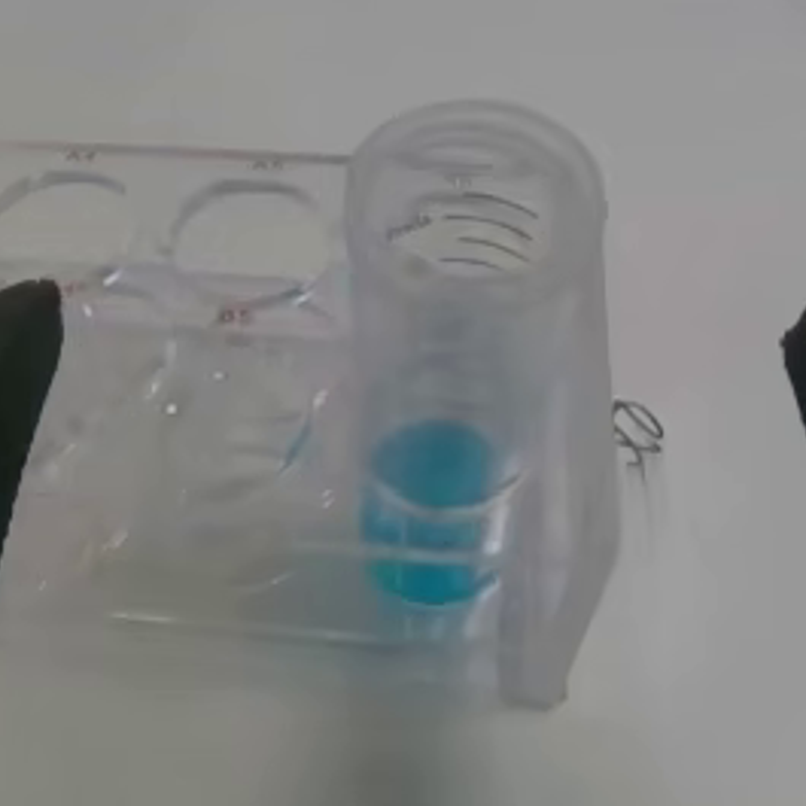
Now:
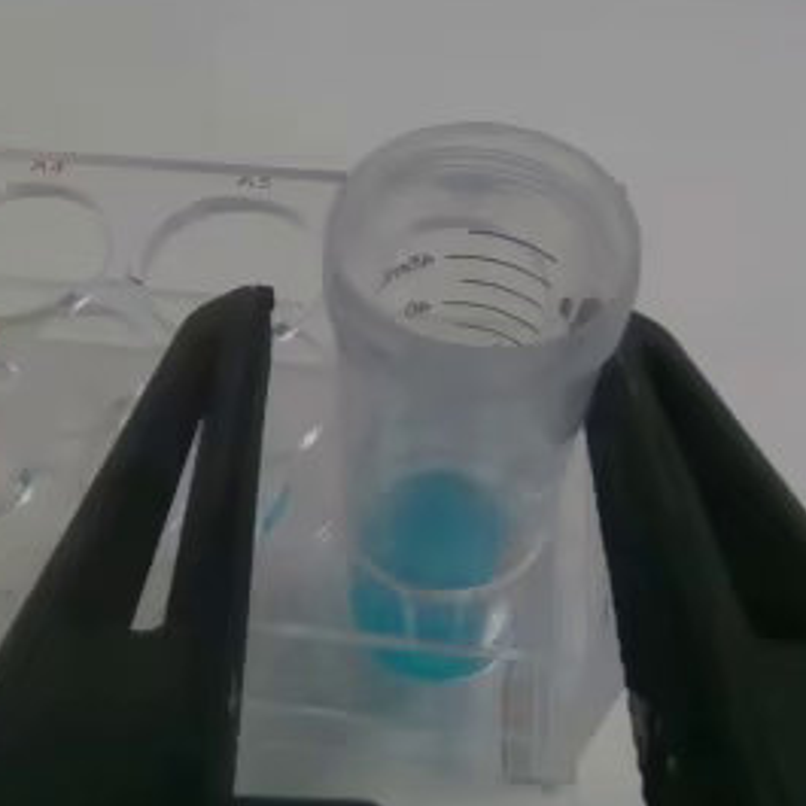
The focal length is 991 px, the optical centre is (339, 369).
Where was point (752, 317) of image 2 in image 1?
[721, 286]
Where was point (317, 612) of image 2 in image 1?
[333, 550]
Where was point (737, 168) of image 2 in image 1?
[707, 152]
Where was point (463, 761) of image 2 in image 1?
[466, 678]
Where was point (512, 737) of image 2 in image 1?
[509, 656]
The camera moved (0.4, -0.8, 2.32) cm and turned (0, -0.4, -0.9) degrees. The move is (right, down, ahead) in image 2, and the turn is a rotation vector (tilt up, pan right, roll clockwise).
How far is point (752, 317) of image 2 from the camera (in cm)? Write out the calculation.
In image 1: (721, 286)
Lens distortion: small
Without the rotation = (721, 286) rotated by (0, 0.4, 0.9) degrees = (730, 292)
Parallax in y = 292 − 317 = -25 px
Pixels from centre = 292 − 369 = -77 px
Depth = (focal length × move down − pixels from centre × move ahead) ÷ parallax = (991 × (-0.8) − (-77) × 2.32) ÷ (-25) = (-792.8 − (-178.64)) ÷ (-25) = -614.16 ÷ (-25) = 24.6 cm
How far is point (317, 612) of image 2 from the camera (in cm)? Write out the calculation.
In image 1: (333, 550)
Lens distortion: small
Without the rotation = (333, 550) rotated by (0, 0.4, 0.9) degrees = (337, 550)
Parallax in y = 550 − 612 = -62 px
Pixels from centre = 550 − 369 = 181 px
Depth = (focal length × move down − pixels from centre × move ahead) ÷ parallax = (991 × (-0.8) − 181 × 2.32) ÷ (-62) = (-792.8 − 419.92) ÷ (-62) = -1212.72 ÷ (-62) = 19.6 cm
